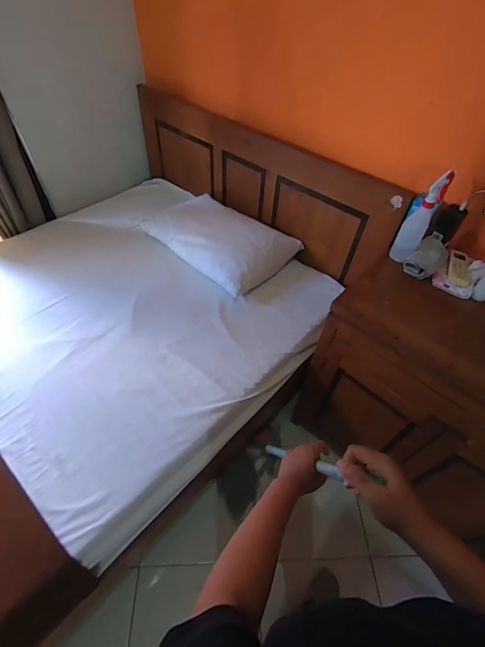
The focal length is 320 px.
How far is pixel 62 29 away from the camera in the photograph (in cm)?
122.2

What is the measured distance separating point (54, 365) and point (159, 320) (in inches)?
13.14

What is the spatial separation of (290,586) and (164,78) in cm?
205.3

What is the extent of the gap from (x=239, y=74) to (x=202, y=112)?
22.0cm

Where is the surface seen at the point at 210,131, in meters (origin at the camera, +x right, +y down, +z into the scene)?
(-0.127, -0.755, 1.320)

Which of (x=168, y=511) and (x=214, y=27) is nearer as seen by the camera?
(x=168, y=511)

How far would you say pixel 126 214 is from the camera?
1531mm

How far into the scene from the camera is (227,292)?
45.30 inches

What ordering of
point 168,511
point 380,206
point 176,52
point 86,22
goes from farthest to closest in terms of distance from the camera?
point 176,52, point 86,22, point 168,511, point 380,206

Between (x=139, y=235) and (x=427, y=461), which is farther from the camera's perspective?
(x=139, y=235)

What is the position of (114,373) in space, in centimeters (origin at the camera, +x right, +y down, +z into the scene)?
(-37.5, 14.8, 94.4)

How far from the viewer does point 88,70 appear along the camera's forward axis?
133.6 centimetres

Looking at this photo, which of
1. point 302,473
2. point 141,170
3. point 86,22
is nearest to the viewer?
point 302,473

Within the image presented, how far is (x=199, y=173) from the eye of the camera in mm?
1477

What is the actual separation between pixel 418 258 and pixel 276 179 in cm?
58.8

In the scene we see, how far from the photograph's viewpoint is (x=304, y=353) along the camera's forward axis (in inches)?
42.72

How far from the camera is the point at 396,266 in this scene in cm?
91.4

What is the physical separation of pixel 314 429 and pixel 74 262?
1.17 m

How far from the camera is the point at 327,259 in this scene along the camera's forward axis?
124.0 cm

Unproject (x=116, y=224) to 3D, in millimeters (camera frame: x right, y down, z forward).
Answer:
(-571, -445, 1497)

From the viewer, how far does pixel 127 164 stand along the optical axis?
1.62 meters

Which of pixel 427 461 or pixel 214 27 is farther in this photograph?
pixel 214 27

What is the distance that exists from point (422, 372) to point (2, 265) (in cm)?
149.6
